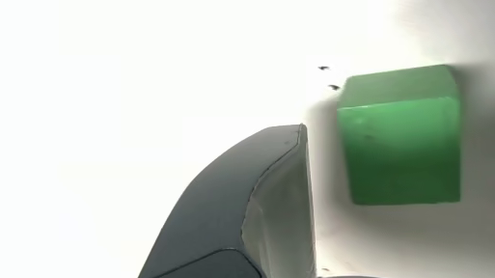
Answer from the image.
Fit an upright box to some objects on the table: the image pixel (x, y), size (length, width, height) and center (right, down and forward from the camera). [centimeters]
- green cube: [400, 131], [3.7, 3.6, 4.6], [5.6, -0.4, 13.5] cm

